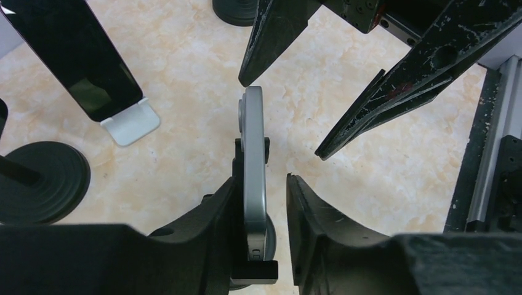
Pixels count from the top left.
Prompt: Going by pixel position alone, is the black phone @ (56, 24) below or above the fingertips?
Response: The black phone @ (56, 24) appears above the fingertips in the image.

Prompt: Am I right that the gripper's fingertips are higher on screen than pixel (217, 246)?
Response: Yes.

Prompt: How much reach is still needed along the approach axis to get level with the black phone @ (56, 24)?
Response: About 19.3 centimeters along the axis.

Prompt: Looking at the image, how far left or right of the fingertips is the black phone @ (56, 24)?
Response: Should be 21.8 centimeters left.

